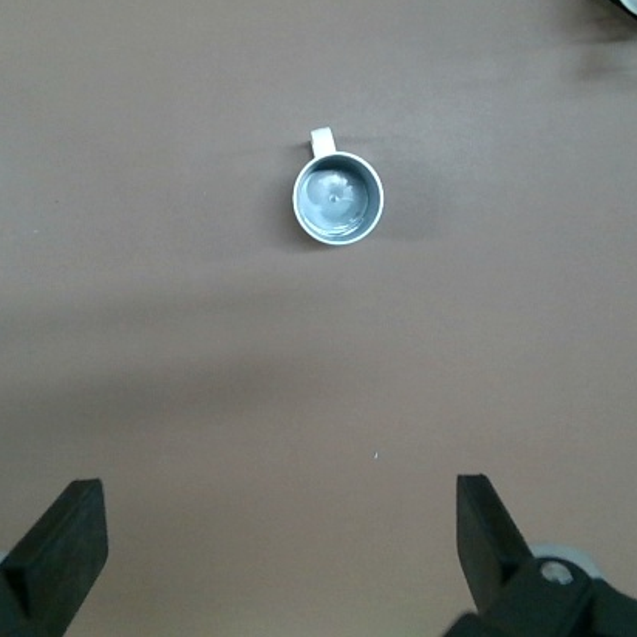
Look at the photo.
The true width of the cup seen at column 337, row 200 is 3 inches.
